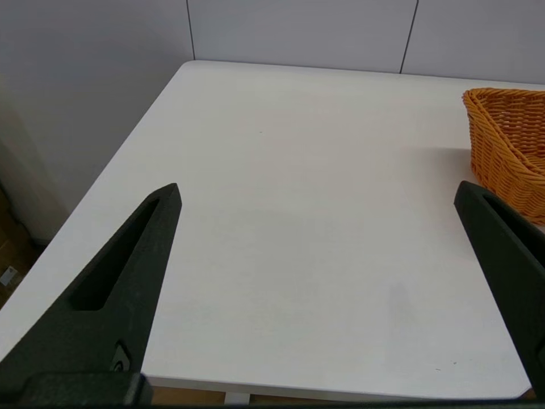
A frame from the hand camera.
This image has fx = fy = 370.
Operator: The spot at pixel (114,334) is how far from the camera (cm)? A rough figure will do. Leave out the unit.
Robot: 7
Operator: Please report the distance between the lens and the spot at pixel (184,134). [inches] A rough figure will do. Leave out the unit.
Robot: 20
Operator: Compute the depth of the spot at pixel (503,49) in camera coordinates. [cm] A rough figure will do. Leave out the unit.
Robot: 64
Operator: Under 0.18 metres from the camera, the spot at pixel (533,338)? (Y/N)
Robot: Y
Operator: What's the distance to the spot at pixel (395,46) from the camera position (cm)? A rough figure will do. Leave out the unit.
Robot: 65
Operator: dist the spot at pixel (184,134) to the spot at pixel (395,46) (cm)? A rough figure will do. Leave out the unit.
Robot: 42
